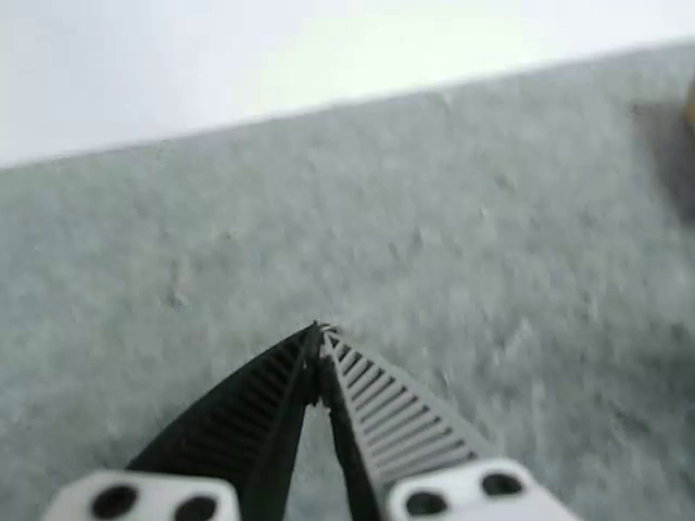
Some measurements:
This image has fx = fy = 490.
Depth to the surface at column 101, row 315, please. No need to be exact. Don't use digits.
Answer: Twenty-eight centimetres
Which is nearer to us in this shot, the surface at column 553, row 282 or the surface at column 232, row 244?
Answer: The surface at column 553, row 282
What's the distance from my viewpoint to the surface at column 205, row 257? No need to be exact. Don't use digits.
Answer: Thirty-one centimetres
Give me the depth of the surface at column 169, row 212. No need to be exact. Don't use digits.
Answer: Thirty-five centimetres
